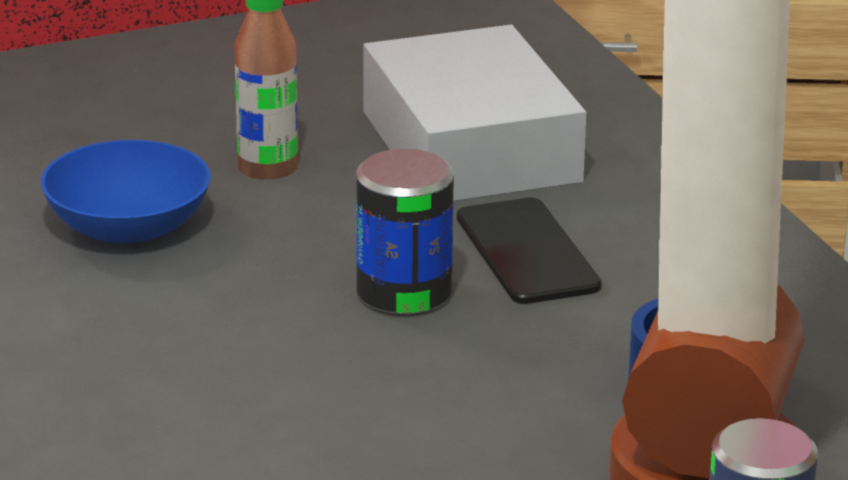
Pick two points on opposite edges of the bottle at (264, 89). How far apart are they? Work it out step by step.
Real size: about 5.0 cm
Opposite edges: (236, 90), (296, 89)
Size in the image = sqrt((296 - 236)^2 + (90 - 89)^2) = 60 px
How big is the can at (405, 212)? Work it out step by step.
Real size: about 12.7 cm
Opposite edges: (405, 149), (405, 315)
Size in the image = 315 - 149 = 166 px
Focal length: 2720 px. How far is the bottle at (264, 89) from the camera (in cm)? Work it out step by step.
Distance from the camera = focal length * real size / size in the image = 2720 * 5.0 / 60 = 226.7 cm
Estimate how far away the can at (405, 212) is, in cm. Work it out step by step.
Distance from the camera = focal length * real size / size in the image = 2720 * 12.7 / 166 = 208.1 cm
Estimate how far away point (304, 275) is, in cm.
213.7
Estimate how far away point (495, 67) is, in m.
2.318
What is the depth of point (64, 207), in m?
2.140
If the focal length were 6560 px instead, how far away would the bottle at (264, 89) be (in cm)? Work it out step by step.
Distance from the camera = focal length * real size / size in the image = 6560 * 5.0 / 60 = 546.7 cm
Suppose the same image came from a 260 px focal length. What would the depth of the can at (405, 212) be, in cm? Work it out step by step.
Distance from the camera = focal length * real size / size in the image = 260 * 12.7 / 166 = 19.9 cm
